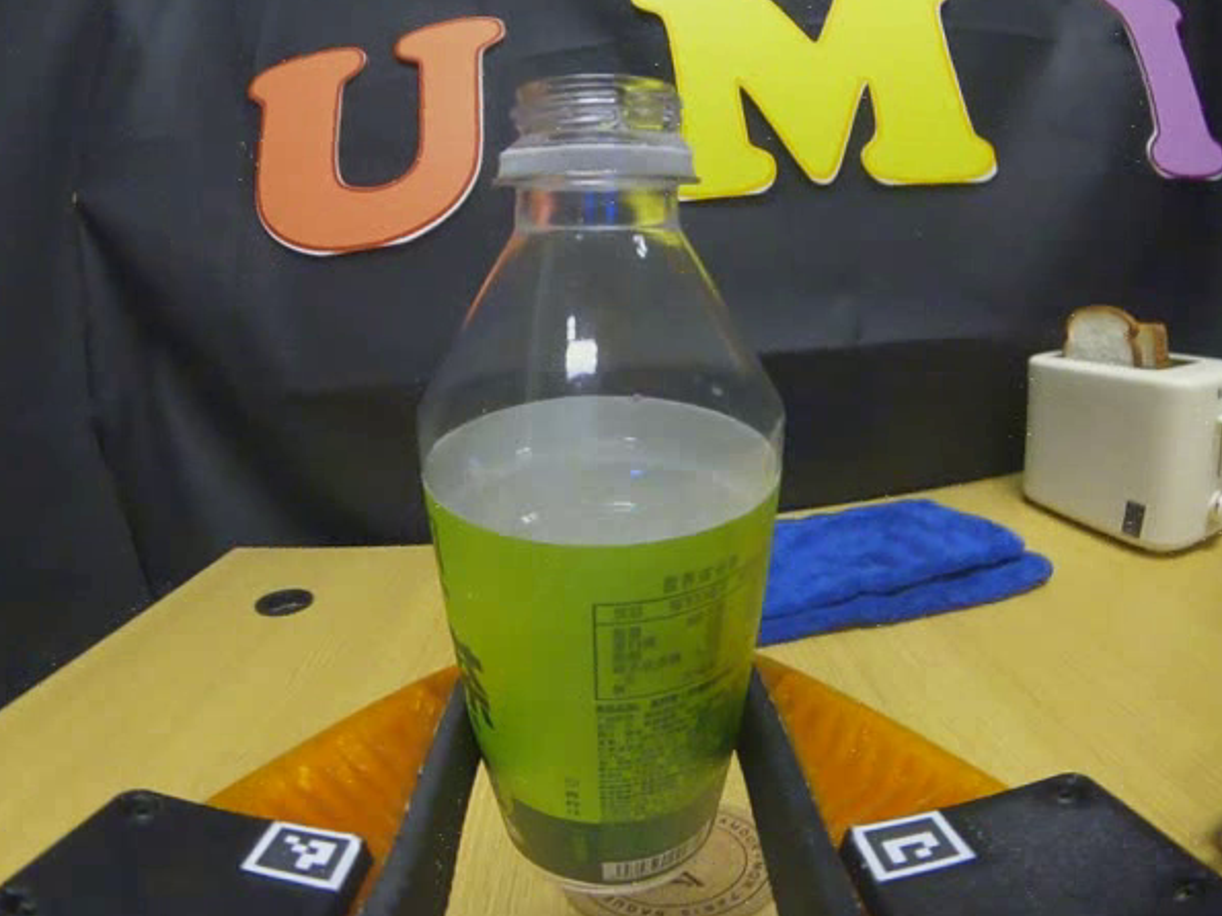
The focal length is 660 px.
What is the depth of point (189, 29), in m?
0.593
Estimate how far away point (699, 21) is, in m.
0.514
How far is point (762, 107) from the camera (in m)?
0.514
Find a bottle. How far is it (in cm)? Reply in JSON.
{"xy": [600, 551], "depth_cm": 8.9}
